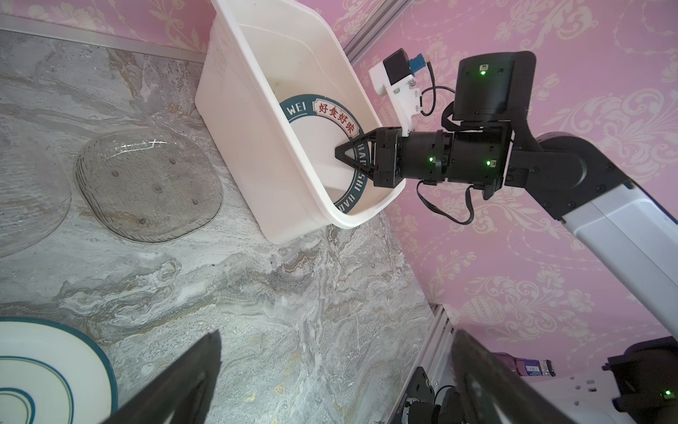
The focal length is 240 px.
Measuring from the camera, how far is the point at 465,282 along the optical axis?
2.171ft

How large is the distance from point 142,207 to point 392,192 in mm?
342

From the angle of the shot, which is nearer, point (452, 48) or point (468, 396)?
point (468, 396)

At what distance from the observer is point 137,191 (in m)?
0.304

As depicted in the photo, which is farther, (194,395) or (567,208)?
(567,208)

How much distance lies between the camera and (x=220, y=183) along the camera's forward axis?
1.242 ft

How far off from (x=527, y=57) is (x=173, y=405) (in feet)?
1.087

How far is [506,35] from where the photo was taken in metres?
0.485

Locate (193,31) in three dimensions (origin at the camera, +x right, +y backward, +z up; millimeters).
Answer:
(-252, -418, 291)

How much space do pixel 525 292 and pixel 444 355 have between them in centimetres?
25.1

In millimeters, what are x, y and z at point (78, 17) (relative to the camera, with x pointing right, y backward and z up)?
(-351, -322, 244)

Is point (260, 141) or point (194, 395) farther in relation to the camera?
point (260, 141)

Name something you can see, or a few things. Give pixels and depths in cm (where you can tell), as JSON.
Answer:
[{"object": "lettered plate", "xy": [315, 147], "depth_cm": 35.6}, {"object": "clear glass plate", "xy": [22, 198]}]

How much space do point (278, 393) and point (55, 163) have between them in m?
0.374

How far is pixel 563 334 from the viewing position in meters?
0.554

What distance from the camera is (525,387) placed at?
6.5cm

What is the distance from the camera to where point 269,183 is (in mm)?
330

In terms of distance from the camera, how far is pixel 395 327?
544mm
